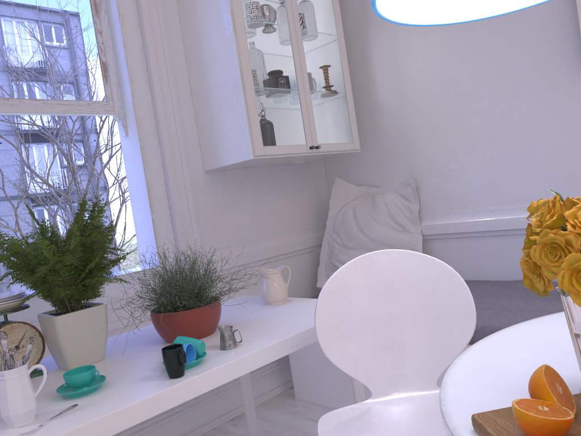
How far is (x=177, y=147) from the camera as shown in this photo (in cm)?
247

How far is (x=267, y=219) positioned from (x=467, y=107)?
1215 mm

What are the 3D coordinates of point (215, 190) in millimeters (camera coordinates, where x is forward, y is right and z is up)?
(2618, -388, 143)

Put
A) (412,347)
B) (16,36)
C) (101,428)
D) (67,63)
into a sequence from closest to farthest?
(101,428) → (412,347) → (16,36) → (67,63)

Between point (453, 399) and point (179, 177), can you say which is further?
point (179, 177)

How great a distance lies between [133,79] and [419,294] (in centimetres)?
170

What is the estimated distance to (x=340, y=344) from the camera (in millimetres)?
1393

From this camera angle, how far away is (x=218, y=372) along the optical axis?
132 cm

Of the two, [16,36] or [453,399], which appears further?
[16,36]

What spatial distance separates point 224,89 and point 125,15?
0.58 meters

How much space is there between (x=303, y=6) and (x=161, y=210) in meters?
1.28

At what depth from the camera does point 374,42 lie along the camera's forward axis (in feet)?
9.38

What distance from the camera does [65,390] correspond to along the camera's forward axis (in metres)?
1.29

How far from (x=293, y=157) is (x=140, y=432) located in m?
1.46

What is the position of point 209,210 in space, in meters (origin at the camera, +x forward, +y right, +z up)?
(2.58, -0.41, 0.04)

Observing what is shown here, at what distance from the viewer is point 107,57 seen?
94.4 inches

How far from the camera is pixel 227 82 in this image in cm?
235

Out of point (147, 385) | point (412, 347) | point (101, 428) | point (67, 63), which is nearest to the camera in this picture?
point (101, 428)

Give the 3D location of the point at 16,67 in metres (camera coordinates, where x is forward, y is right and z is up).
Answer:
(2.13, -1.16, 0.64)

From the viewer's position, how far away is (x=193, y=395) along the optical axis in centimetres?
127

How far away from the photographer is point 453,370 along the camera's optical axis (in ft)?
3.38

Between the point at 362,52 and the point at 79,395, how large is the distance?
2.38m
